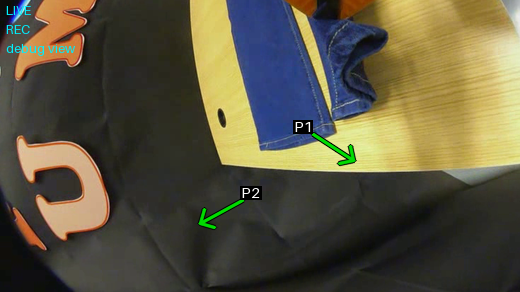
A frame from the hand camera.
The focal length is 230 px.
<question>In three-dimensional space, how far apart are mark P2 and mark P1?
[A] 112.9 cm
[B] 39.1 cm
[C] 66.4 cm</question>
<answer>C</answer>
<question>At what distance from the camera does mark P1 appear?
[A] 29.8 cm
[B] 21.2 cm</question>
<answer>A</answer>
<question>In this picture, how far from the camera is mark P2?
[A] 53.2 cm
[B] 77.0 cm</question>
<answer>B</answer>
